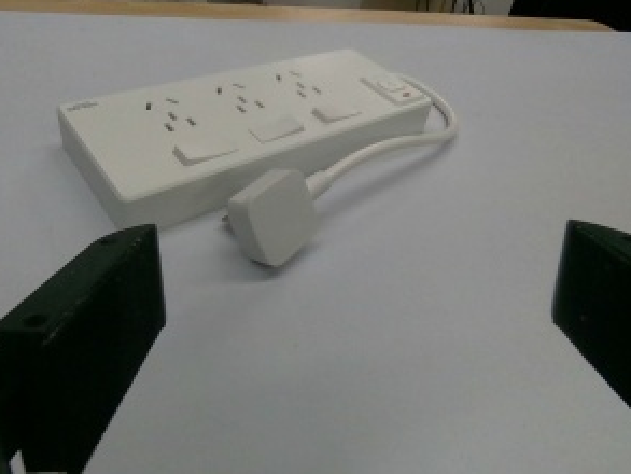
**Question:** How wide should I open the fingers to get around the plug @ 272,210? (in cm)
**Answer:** About 3.9 cm.

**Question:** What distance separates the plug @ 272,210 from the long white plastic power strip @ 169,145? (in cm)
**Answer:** About 7.0 cm.

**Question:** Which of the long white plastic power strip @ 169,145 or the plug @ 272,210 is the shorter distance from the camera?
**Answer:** The plug.

